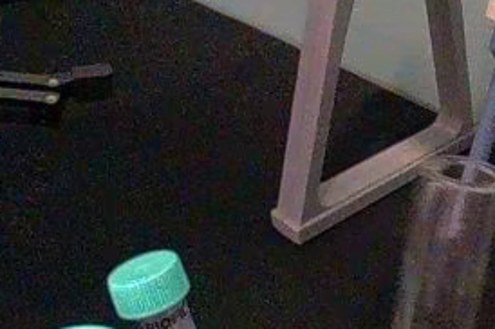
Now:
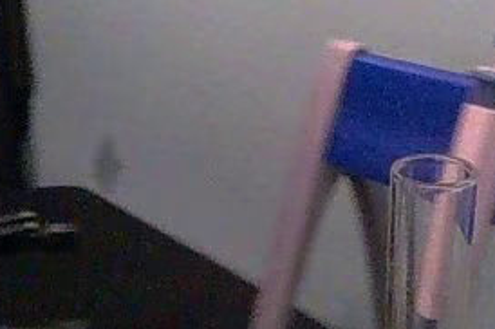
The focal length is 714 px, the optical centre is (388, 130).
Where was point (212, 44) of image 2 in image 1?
out of view
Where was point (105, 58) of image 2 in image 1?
out of view
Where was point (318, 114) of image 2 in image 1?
out of view
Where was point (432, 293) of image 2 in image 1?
moved
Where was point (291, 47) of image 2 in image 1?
out of view
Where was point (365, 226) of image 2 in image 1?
out of view
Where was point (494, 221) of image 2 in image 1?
out of view
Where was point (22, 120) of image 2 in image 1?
out of view
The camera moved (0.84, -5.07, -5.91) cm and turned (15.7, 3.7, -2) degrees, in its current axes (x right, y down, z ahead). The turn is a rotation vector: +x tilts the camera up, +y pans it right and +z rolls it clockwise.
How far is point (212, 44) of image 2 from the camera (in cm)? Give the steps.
Match in image 1: out of view, so can't triangulate
Estimated depth ≈ 68.1 cm
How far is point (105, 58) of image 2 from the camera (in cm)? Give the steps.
Match in image 1: out of view, so can't triangulate
Estimated depth ≈ 82.1 cm
